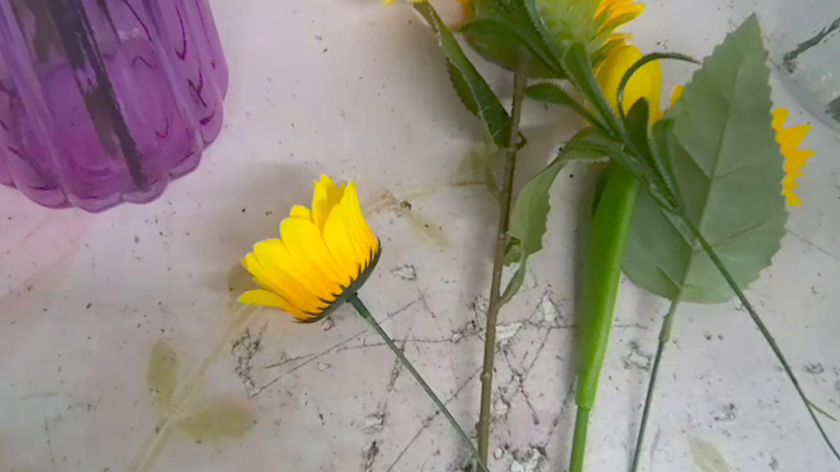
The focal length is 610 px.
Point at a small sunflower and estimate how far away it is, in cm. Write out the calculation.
Pixel: (308, 269)
Edge pixels: (280, 226), (352, 295)
Apparent size = √((352 - 280)² + (295 - 226)²) = 100 px
True size ≈ 3.5 cm
Distance from the camera = focal length · true size / apparent size = 610 · 3.5 / 100 = 21.4 cm
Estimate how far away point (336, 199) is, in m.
0.21
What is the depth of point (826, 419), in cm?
27.9
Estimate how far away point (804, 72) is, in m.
0.34
